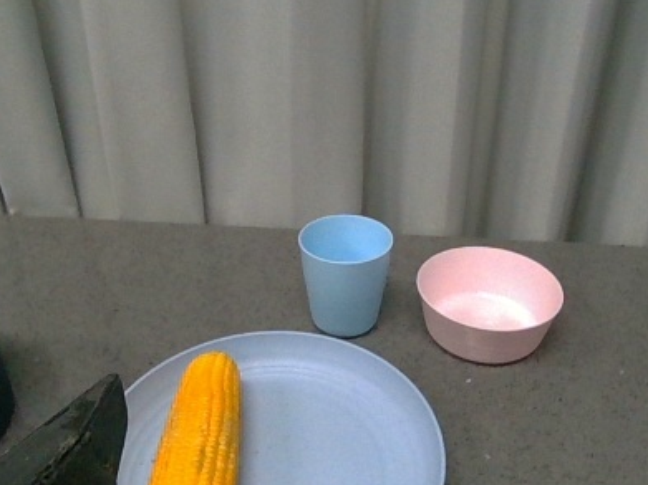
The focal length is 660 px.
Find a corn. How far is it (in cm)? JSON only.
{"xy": [196, 459], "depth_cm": 38.3}
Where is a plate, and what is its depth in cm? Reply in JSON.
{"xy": [330, 465], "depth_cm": 43.9}
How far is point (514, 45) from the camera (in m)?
0.648
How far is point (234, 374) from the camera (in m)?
0.464
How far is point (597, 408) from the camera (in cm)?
49.1
